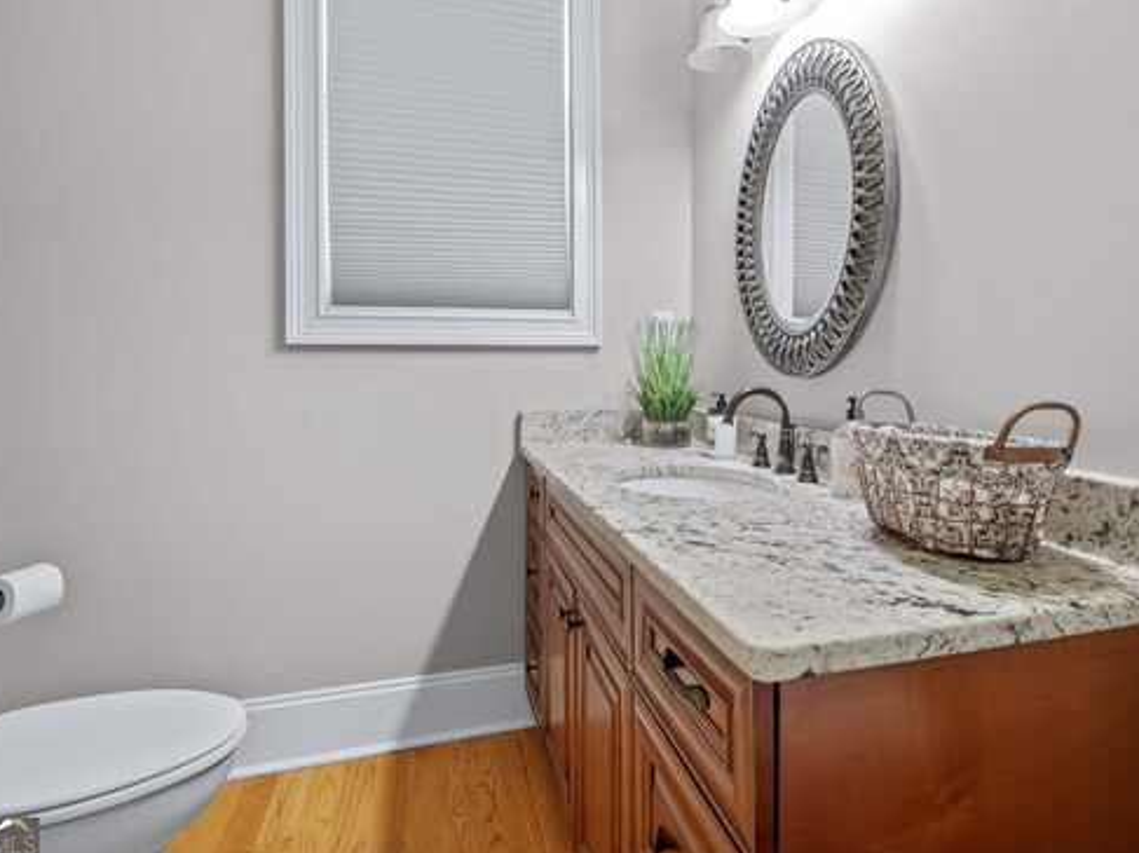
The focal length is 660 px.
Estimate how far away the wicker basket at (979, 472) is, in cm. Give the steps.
Opposite edges: (851, 438), (1079, 438)
Actual span ≈ 28.4 cm
Span in the image = 1079 − 851 = 228 px
Depth = focal length × actual span ÷ span in the image = 660 × 28.4 ÷ 228 = 82.2 cm
